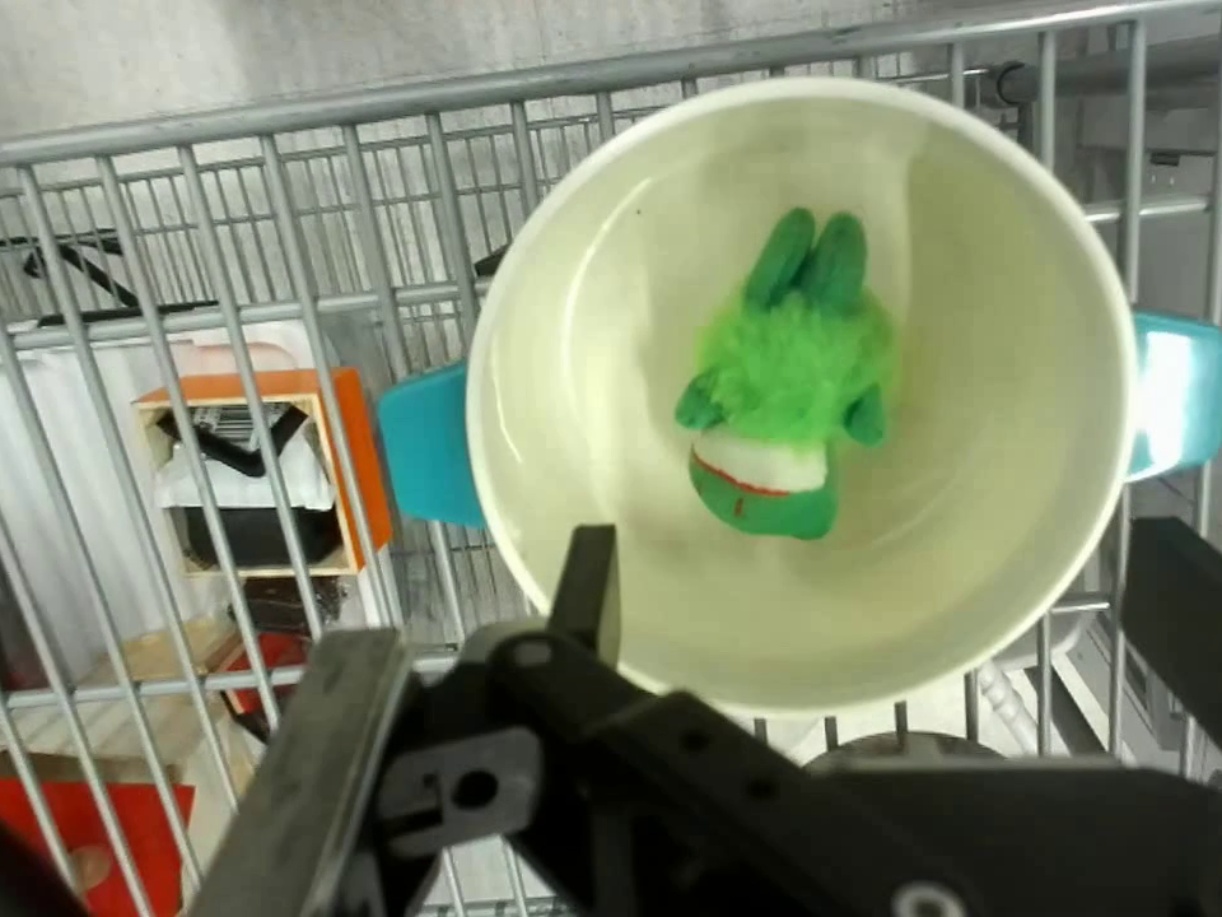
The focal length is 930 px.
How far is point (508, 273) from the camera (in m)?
0.172
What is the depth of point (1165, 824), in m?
0.089
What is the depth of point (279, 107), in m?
0.221
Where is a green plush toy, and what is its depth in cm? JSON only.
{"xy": [796, 354], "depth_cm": 20.0}
